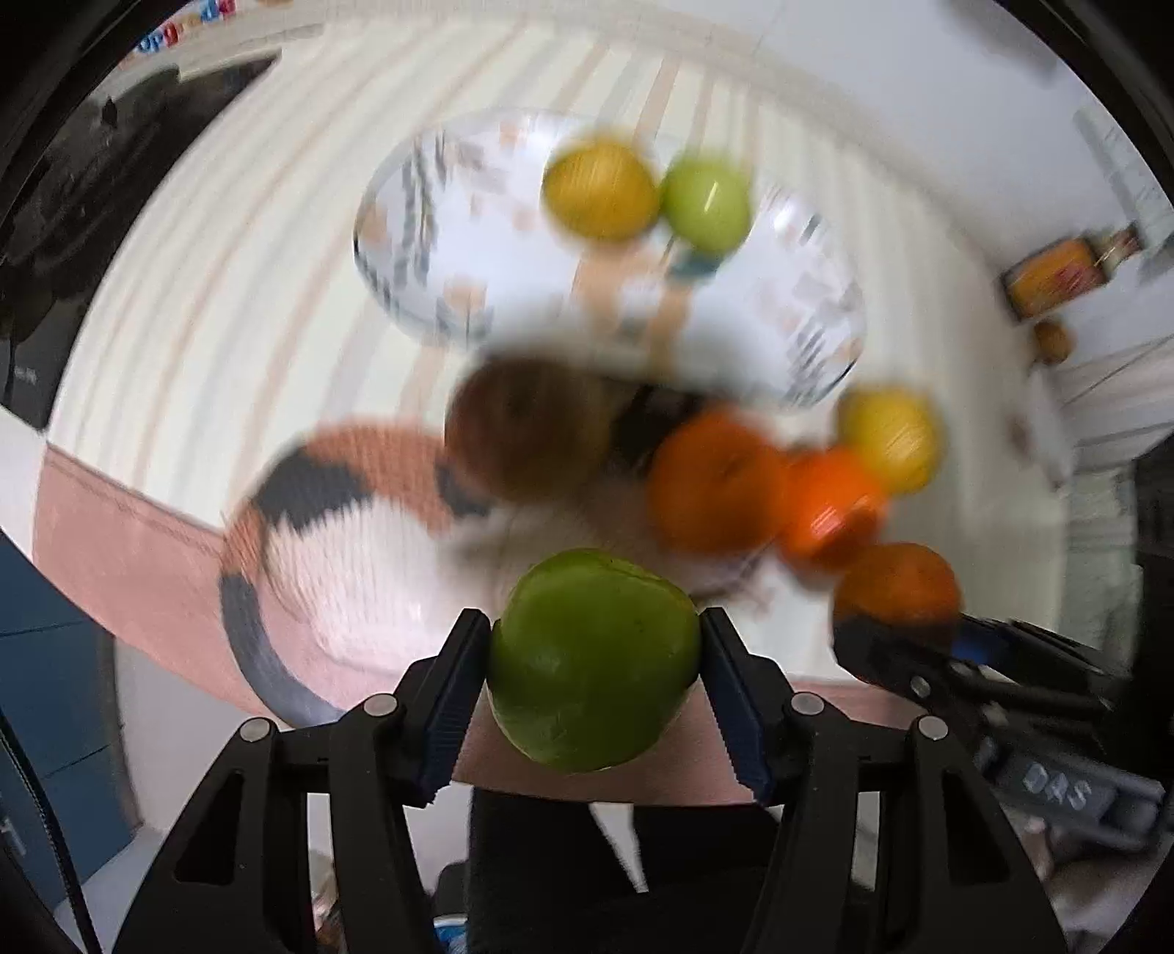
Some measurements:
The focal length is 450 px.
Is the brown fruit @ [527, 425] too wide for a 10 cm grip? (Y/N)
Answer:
N
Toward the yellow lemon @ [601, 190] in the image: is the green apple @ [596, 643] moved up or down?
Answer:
up
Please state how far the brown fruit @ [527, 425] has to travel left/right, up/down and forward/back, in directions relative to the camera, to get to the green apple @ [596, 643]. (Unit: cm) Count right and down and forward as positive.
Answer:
(2.2, 5.7, -4.9)
